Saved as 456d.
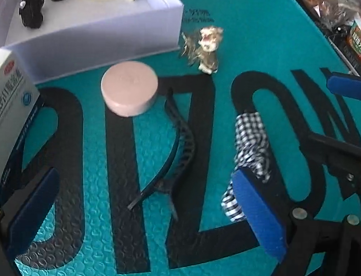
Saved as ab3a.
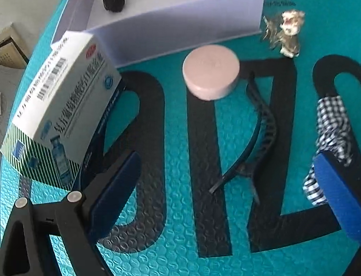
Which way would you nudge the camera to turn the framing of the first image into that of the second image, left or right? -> Left
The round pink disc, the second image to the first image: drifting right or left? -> Left
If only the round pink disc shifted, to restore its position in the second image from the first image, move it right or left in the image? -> Right
